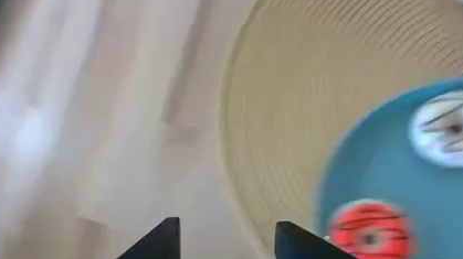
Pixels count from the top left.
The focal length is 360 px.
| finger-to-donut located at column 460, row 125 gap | 190 millimeters |
